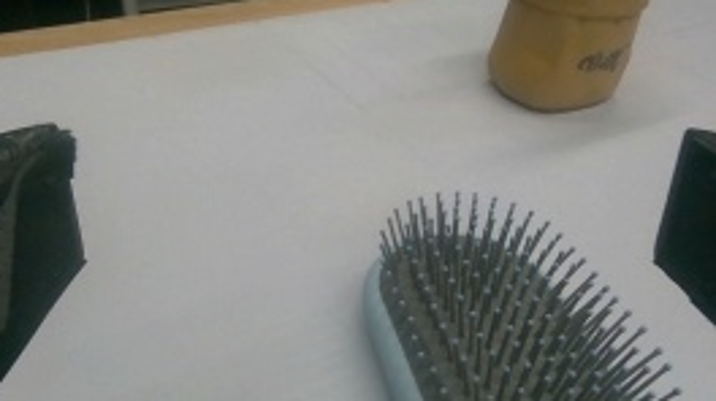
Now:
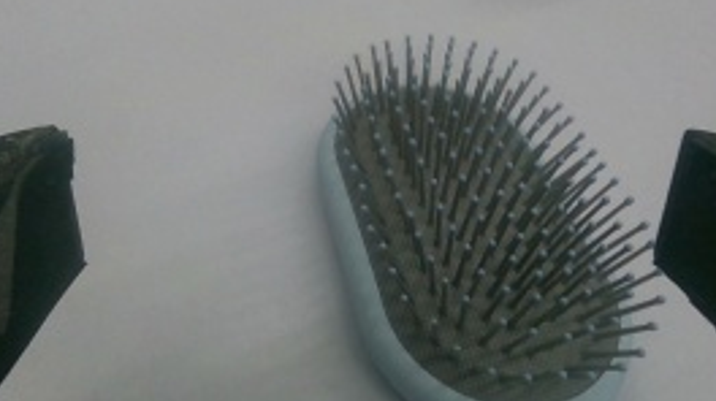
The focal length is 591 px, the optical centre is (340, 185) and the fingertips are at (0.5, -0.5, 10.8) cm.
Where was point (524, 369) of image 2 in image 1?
out of view
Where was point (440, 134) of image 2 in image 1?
[474, 273]
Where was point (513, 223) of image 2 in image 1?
[544, 348]
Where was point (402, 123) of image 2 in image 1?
[441, 265]
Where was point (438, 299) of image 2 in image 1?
out of view
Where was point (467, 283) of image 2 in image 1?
out of view
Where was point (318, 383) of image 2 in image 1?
out of view
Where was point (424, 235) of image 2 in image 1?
[467, 361]
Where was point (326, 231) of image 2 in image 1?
[374, 363]
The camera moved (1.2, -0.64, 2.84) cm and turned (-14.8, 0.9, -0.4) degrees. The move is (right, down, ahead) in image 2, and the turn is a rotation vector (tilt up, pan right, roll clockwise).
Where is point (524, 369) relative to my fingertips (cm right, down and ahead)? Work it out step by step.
Match in image 1: out of view, so can't triangulate
Depth by eye ≈ 13.0 cm
Right of the camera = (x − centre x) × depth / focal length = (524 − 340) × 13.0 / 591 = 4.0 cm
Down from the camera = (y − centre y) × depth / focal length = (369 − 185) × 13.0 / 591 = 4.0 cm
From the fingertips = (right, down, depth) − fingertips = (4.0, 4.0, 13.0) − (0.5, -0.5, 10.8) = (3.5, 4.5, 2.2) cm
Would closing now pinch that exact spot? no
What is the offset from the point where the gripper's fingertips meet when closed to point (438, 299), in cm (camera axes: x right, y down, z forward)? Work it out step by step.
Match in image 1: out of view, so can't triangulate
Depth by eye ≈ 13.9 cm
Right of the camera = (x − centre x) × depth / focal length = (438 − 340) × 13.9 / 591 = 2.3 cm
Down from the camera = (y − centre y) × depth / focal length = (299 − 185) × 13.9 / 591 = 2.7 cm
From the fingertips = (right, down, depth) − fingertips = (2.3, 2.7, 13.9) − (0.5, -0.5, 10.8) = (1.8, 3.2, 3.1) cm
Would closing now pinch that exact spot? no
